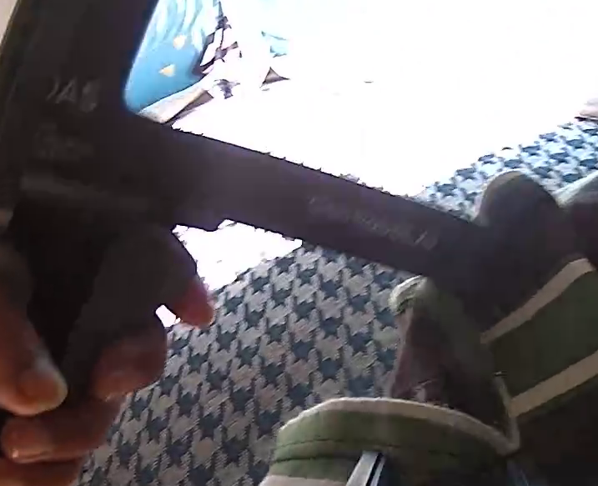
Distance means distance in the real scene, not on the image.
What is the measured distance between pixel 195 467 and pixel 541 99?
38.3 centimetres

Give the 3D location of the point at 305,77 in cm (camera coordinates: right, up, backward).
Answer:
(0.2, 18.6, -68.9)

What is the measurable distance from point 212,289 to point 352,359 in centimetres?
13.1

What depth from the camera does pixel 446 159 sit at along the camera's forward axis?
1.451 ft

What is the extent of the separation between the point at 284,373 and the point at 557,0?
37.7cm

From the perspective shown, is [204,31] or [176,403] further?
[204,31]

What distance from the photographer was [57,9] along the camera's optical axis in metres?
0.115

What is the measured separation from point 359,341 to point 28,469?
7.76 inches

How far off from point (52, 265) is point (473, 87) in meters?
0.461

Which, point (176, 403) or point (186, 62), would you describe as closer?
point (176, 403)

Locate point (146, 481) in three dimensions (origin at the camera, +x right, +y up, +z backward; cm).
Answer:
(-7.8, -11.1, -28.1)

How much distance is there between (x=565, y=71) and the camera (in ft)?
1.555

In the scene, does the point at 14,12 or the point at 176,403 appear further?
the point at 176,403

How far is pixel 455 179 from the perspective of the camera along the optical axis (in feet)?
1.365

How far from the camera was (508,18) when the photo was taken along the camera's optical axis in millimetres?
505

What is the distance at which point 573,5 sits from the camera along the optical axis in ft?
1.479

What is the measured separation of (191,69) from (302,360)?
1.850 feet

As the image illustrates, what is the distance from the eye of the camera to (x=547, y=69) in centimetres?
48.9

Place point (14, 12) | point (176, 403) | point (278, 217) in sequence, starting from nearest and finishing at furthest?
point (14, 12) → point (278, 217) → point (176, 403)

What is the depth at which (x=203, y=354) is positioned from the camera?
1.149ft

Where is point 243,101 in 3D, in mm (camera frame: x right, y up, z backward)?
(-67, 158, -687)

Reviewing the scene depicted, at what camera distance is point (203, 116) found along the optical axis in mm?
687

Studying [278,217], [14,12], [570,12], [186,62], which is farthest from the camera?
[186,62]
